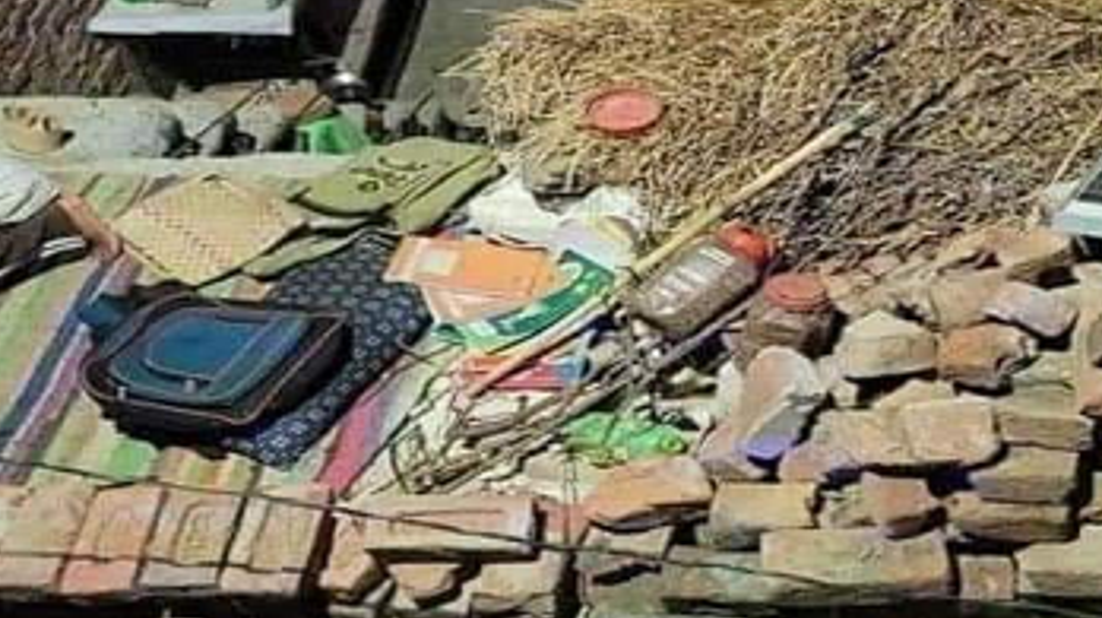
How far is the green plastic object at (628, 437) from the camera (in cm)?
546.5
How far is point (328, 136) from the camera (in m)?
8.008
